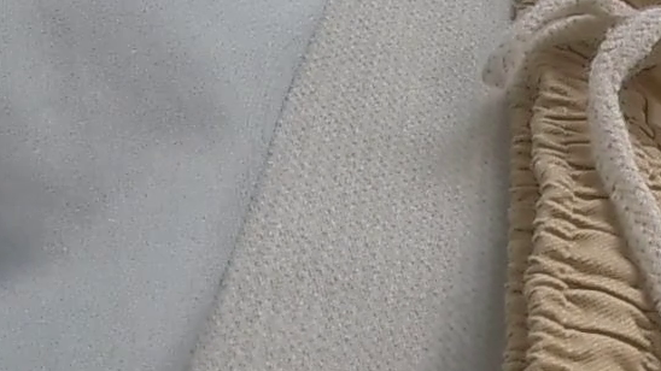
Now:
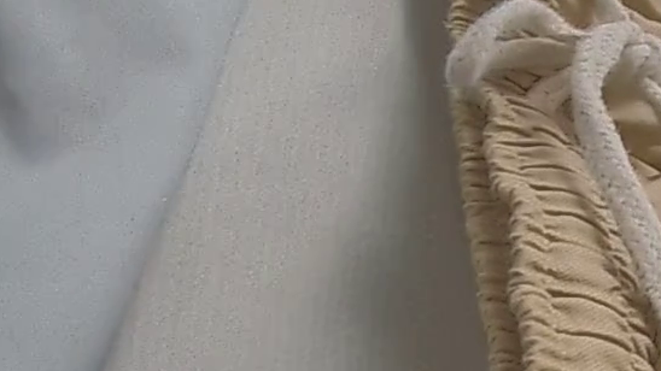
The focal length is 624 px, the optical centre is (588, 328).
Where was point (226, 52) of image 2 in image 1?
[279, 121]
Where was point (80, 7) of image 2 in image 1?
[67, 51]
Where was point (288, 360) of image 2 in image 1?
out of view
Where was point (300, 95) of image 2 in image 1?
[384, 182]
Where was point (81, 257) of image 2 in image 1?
out of view
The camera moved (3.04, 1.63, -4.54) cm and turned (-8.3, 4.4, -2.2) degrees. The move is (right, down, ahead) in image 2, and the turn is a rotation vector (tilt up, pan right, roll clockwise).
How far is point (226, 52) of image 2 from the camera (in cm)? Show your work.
Same point in image 1: (279, 121)
Lens distortion: too large to triangulate
Depth by eye ≈ 13.9 cm
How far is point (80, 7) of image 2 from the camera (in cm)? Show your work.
Same point in image 1: (67, 51)
Lens distortion: too large to triangulate
Depth by eye ≈ 10.5 cm
